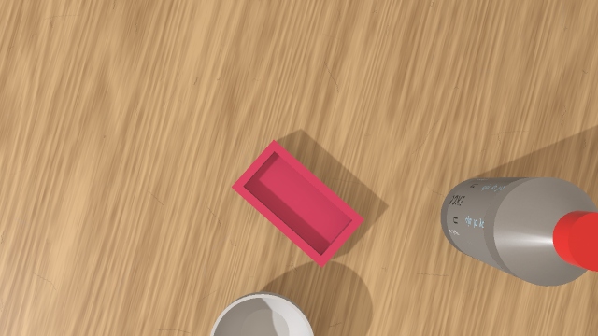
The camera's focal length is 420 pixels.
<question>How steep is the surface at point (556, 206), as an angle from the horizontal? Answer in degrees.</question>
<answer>54</answer>
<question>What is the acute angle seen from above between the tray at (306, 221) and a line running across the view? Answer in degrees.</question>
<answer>42</answer>
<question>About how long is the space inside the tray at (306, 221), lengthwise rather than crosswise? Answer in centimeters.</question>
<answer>8</answer>
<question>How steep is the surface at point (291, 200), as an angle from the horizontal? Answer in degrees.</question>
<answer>0</answer>
